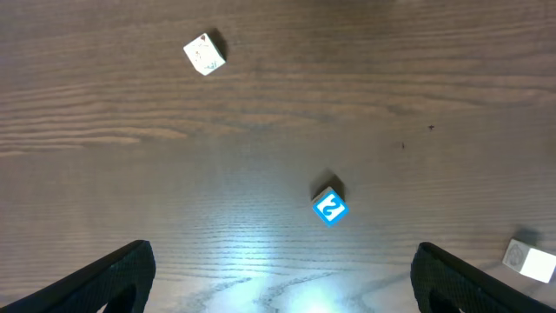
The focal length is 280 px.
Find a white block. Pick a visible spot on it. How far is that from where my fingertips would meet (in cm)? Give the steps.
Where the fingertips would meet: at (277, 256), depth ≈ 9.5 cm
White block: at (201, 51), depth ≈ 30.8 cm
Ahead = object depth − fingertip depth = 30.8 − 9.5 = 21.3 cm
Right of the fingertips ≈ -8.5 cm
Down from the fingertips ≈ -14.8 cm
Straight-line distance = √(ahead² + right² + down²) = √(21.3² + (-8.5)² + (-14.8)²) = 27.3 cm
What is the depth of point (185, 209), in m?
0.351
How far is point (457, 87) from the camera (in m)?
0.319
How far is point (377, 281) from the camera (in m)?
0.339
